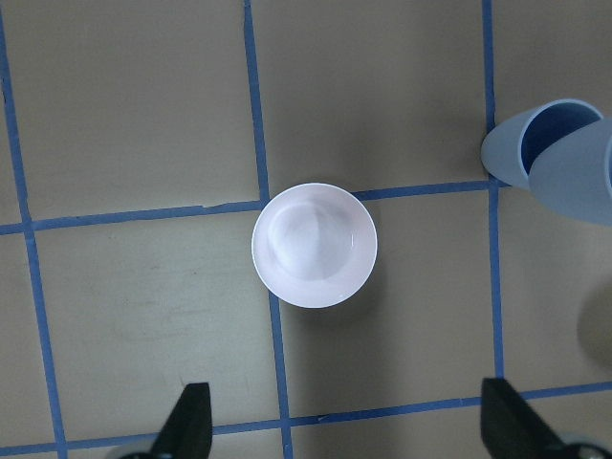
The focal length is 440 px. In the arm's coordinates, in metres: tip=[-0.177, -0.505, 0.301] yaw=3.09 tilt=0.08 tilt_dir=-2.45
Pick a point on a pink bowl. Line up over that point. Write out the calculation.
Pink bowl: pixel (315, 245)
Spot straight below the gripper: (305, 269)
Gap right in the picture: about 0.010 m
Gap up in the picture: about 0.025 m
Picture right, in the arm's axes = (cos(yaw), sin(yaw)) = (cos(3.09), sin(3.09)) = (-0.999, 0.052)
Picture up, in the arm's axes = (-sin(yaw), cos(yaw)) = (-0.052, -0.999)
Move = gap right * picture right + gap up * picture up = 0.010 * (-0.999, 0.052) + 0.025 * (-0.052, -0.999) = (-0.011, -0.024) m
Goal = tip + move = (-0.177, -0.505) + (-0.011, -0.024) = (-0.188, -0.529) m
Distance to move = sqrt((-0.011)^2 + (-0.024)^2) = 0.026 m
Lined up before the move (within 0.02 m)? 0.026 >= 0.02, so no
